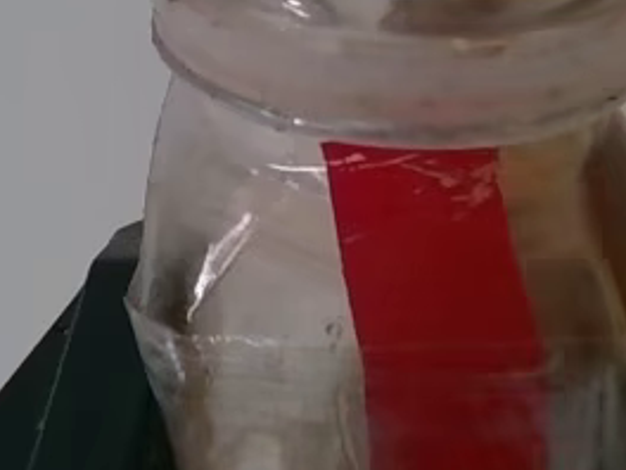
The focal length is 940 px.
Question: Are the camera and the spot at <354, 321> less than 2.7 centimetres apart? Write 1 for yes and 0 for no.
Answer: 0

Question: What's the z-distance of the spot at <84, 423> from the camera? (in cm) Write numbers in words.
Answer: Six centimetres.

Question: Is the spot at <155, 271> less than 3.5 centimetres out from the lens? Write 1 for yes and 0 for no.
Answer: 0

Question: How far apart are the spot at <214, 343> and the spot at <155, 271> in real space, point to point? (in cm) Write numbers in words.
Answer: One centimetre.

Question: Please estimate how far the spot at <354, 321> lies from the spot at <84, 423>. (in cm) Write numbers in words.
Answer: Two centimetres.

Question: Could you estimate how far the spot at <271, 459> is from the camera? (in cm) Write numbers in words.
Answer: Seven centimetres.

